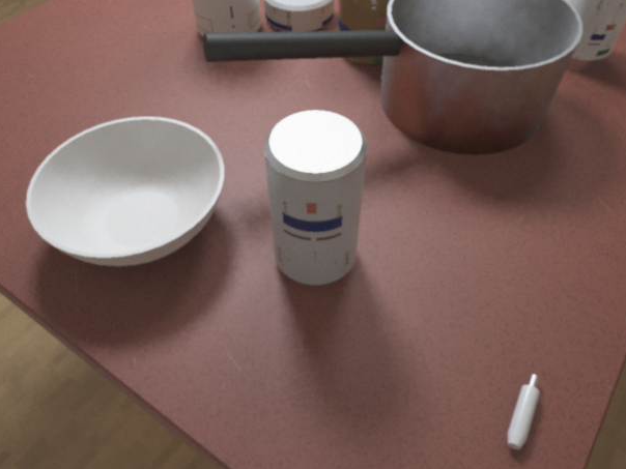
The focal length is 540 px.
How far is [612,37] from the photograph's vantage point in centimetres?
56.1

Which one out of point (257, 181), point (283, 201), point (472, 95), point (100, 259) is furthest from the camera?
point (257, 181)

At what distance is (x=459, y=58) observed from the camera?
1.970 ft

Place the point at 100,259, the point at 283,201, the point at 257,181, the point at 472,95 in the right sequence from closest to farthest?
the point at 283,201
the point at 100,259
the point at 472,95
the point at 257,181

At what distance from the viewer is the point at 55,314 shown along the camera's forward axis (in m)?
0.403

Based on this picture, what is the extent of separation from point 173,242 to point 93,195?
0.409ft

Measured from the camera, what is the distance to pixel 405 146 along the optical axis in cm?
51.7

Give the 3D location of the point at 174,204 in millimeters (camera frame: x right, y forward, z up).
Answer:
(-121, 466, 26)

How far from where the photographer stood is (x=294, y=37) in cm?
43.5

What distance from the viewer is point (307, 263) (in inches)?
15.43

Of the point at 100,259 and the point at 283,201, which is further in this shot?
the point at 100,259

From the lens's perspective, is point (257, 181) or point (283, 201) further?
point (257, 181)

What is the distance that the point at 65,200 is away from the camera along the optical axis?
0.444m

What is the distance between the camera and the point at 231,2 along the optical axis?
586mm

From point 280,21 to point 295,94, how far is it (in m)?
0.122

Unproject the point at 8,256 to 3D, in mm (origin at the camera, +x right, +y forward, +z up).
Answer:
(-250, 437, -18)

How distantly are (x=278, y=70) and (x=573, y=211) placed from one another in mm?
333

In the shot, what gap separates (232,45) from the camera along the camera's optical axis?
41.7cm

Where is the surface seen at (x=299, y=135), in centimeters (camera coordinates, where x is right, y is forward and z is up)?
(-0.9, 34.5, 6.4)

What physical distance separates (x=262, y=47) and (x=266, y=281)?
18.6 centimetres

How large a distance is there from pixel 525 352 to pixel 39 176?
0.392m

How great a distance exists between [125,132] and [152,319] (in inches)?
6.88

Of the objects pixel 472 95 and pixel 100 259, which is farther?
pixel 472 95
